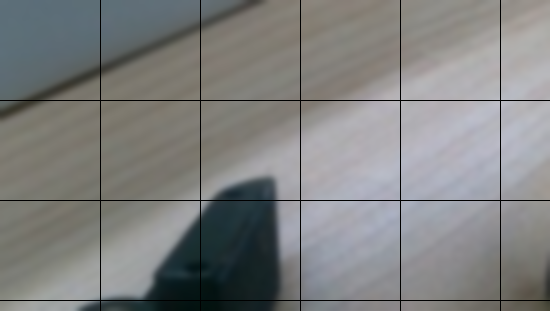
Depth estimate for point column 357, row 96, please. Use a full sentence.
Point column 357, row 96 sits 0.133 metres from the camera.
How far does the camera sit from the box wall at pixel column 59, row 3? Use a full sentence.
The estimated depth of the box wall at pixel column 59, row 3 from the camera is 0.124 metres.
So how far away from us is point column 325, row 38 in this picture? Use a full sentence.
The camera's distance to point column 325, row 38 comes out to 0.146 metres.
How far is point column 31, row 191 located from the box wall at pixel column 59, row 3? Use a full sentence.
Taking depth into account, point column 31, row 191 and the box wall at pixel column 59, row 3 are 0.040 metres apart.
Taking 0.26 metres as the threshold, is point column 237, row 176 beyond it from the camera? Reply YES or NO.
NO
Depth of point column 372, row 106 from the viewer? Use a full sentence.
Point column 372, row 106 is at a depth of 0.131 metres.
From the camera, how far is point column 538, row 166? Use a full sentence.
From the lens, point column 538, row 166 is about 0.116 metres away.
